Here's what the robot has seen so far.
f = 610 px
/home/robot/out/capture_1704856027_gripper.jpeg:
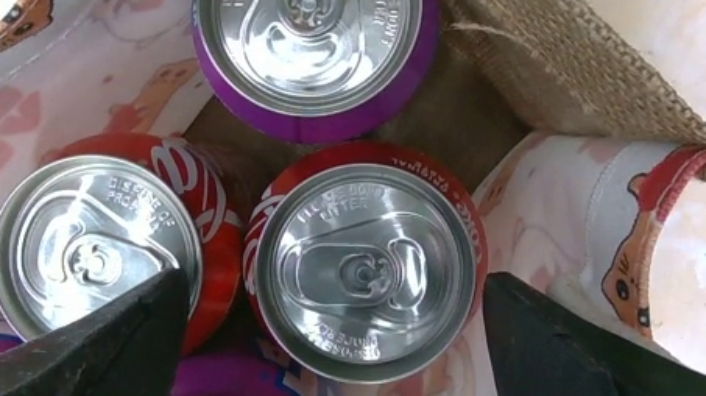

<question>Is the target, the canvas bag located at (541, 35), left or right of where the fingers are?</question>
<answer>Right for the canvas bag located at (541, 35).</answer>
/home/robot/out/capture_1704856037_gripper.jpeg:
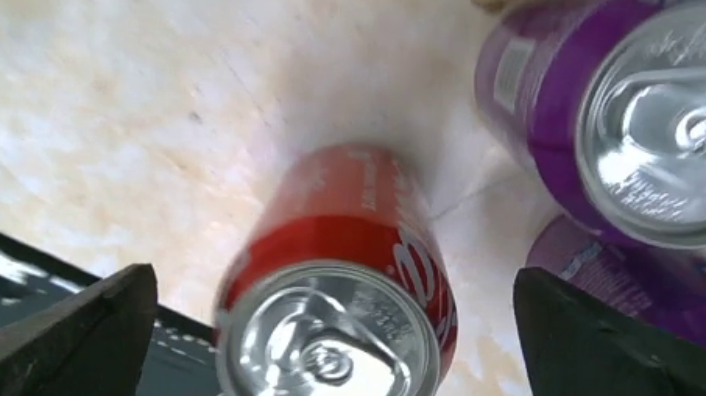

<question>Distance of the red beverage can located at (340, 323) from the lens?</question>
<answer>Roughly 14.2 centimetres.</answer>
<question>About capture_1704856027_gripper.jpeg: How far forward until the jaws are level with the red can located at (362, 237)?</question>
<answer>0.7 centimetres or so.</answer>
